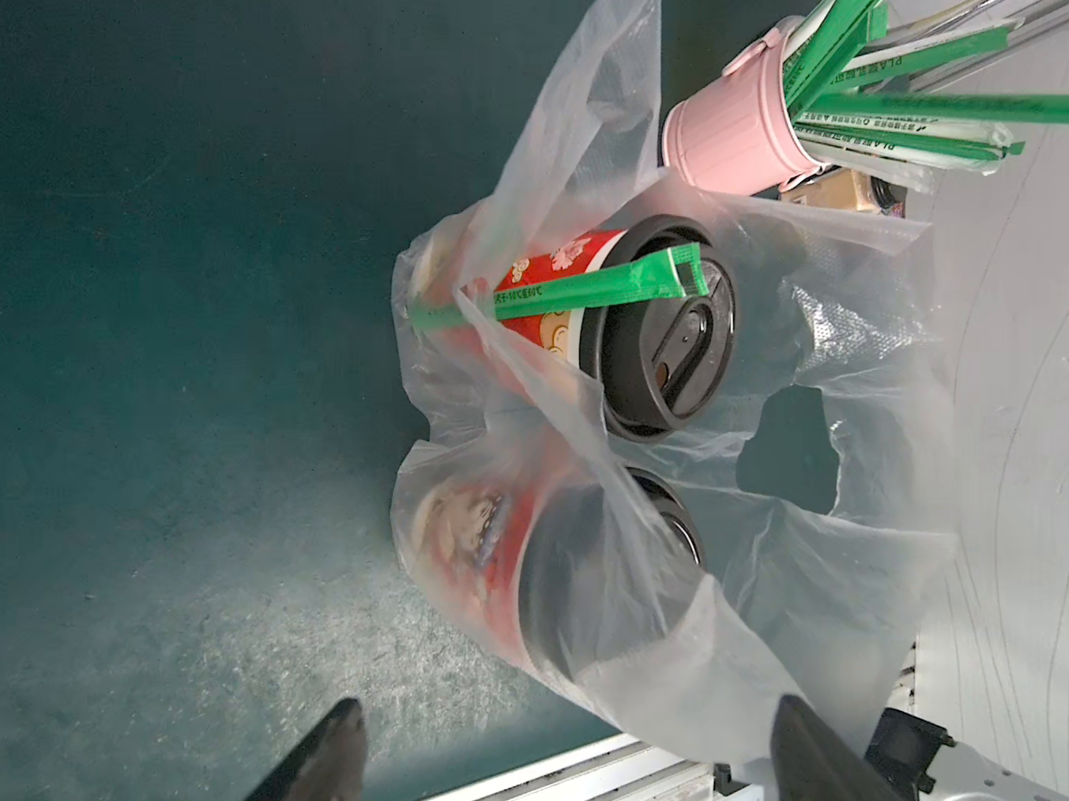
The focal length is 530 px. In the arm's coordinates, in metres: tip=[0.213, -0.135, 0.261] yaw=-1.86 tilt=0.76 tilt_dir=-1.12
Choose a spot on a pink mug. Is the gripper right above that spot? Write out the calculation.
Pink mug: pixel (719, 138)
Spot straight below the gripper: (313, 537)
Offset right in the image ≈ 0.272 m
Offset up in the image ≈ 0.267 m
Image right, in the arm's axes = (cos(yaw), sin(yaw)) = (cos(-1.86), sin(-1.86)) = (-0.285, -0.958)
Image up, in the arm's axes = (-sin(yaw), cos(yaw)) = (0.958, -0.285)
Move = offset right × image right + offset up × image up = 0.272 × (-0.285, -0.958) + 0.267 × (0.958, -0.285) = (0.178, -0.337) m
New position = tip + move = (0.213, -0.135) + (0.178, -0.337) = (0.391, -0.472) m
Length of the move = √(0.178² + (-0.337)²) = 0.381 m
Lined up (within 0.02 m)? 0.381 ≥ 0.02, so no
